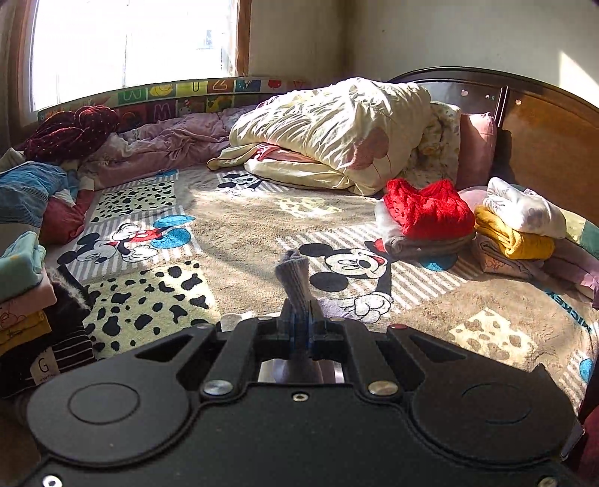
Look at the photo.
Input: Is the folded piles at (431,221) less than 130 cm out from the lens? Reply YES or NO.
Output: YES.
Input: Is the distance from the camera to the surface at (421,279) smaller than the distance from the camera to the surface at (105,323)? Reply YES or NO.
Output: NO.
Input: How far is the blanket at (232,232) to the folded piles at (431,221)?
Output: 44.0 cm or so.
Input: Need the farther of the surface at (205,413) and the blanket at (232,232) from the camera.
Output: Farther: the blanket at (232,232)
